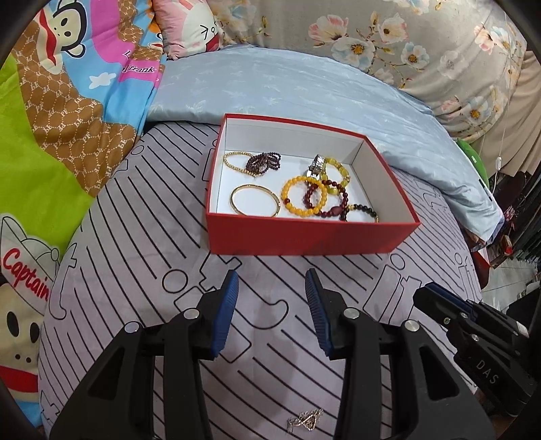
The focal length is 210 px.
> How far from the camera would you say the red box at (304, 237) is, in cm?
18.5 centimeters
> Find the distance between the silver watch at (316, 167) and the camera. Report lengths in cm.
27.8 centimeters
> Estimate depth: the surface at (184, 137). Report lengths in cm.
30.9 centimeters
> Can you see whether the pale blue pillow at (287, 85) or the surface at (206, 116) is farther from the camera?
the pale blue pillow at (287, 85)
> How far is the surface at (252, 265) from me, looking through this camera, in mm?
202 millimeters
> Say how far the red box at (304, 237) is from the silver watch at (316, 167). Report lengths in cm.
13.3 centimeters
